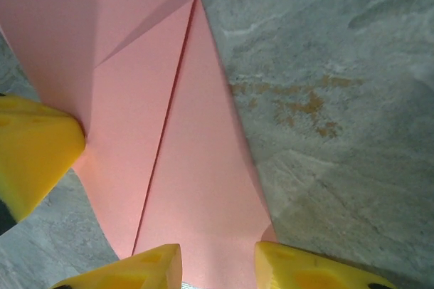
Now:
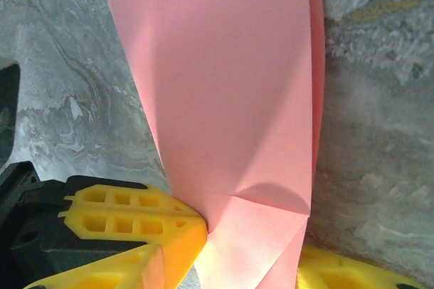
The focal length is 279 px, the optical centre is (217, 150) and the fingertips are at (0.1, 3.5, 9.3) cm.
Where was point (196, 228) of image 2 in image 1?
[60, 125]
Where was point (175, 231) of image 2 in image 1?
[26, 125]
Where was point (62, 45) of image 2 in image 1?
out of view
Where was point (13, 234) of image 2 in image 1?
out of view
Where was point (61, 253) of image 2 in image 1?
out of view
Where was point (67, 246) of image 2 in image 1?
out of view
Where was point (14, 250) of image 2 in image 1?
out of view
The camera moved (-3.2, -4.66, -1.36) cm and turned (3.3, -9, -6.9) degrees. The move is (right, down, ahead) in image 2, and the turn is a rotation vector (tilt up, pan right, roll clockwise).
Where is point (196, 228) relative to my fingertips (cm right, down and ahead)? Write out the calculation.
In image 1: (60, 125)
Lens distortion: small
Without the rotation = (60, 125) rotated by (-3.3, 9, 6.9) degrees = (117, 128)
Parallax in y = 128 − 228 = -100 px
Pixels from centre = 128 − 150 = -22 px
Depth = (focal length × move down − pixels from centre × move ahead) / parallax = (279 × (-4.66) − (-22) × (-1.36)) / (-100) = (-1300.14 − 29.92) / (-100) = -1330.06 / (-100) = 13.3 cm
Right of the camera = (x − centre x) × depth / focal length = (196 − 217) × 13.3 / 279 = -1.0 cm
Down from the camera = (y − centre y) × depth / focal length = (228 − 150) × 13.3 / 279 = 3.7 cm
Offset = (right, down, depth) − fingertips = (-1.0, 3.7, 13.3) − (0.1, 3.5, 9.3) = (-1.1, 0.2, 4.0) cm
If I closed now, would that point be between the fingertips? no
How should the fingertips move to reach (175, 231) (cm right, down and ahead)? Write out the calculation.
In image 1: (26, 125)
Lens distortion: small
Without the rotation = (26, 125) rotated by (-3.3, 9, 6.9) degrees = (88, 124)
Parallax in y = 124 − 231 = -107 px
Pixels from centre = 124 − 150 = -26 px
Depth = (focal length × move down − pixels from centre × move ahead) / parallax = (279 × (-4.66) − (-26) × (-1.36)) / (-107) = (-1300.14 − 35.36) / (-107) = -1335.5 / (-107) = 12.5 cm
Right of the camera = (x − centre x) × depth / focal length = (175 − 217) × 12.5 / 279 = -1.9 cm
Down from the camera = (y − centre y) × depth / focal length = (231 − 150) × 12.5 / 279 = 3.6 cm
Offset = (right, down, depth) − fingertips = (-1.9, 3.6, 12.5) − (0.1, 3.5, 9.3) = (-2.0, 0.1, 3.2) cm
If I closed now, would that point be between the fingertips? no
